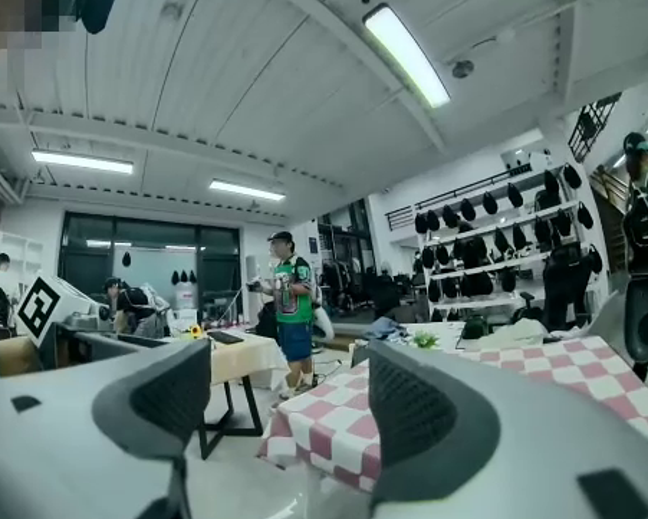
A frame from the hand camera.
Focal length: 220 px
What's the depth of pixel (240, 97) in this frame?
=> Approximately 157.5 cm.
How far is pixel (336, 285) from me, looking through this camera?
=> Approximately 586.3 cm.
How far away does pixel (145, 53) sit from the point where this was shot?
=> The camera is 83.8 cm from pixel (145, 53).
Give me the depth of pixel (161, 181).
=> Maybe 260.0 cm.
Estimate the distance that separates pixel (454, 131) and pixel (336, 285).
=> 435.5 cm or so.
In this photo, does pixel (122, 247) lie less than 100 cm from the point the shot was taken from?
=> no
